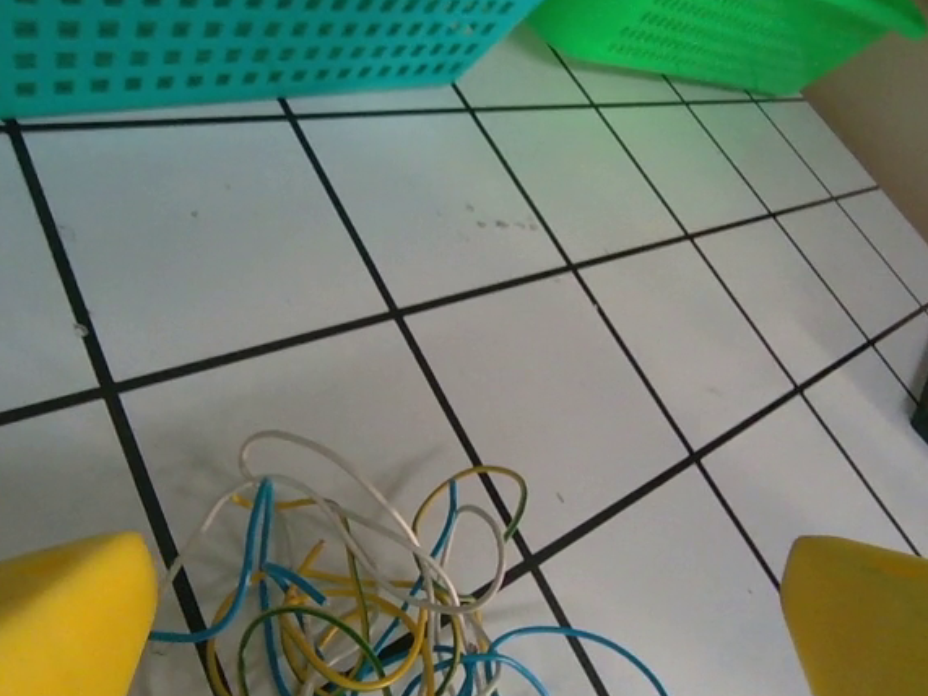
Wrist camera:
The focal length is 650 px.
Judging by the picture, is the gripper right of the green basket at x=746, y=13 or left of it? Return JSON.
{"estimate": "left"}
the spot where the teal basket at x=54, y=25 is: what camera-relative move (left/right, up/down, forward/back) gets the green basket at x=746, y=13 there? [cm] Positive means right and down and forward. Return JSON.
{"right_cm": -28, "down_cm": 10, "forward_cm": -19}
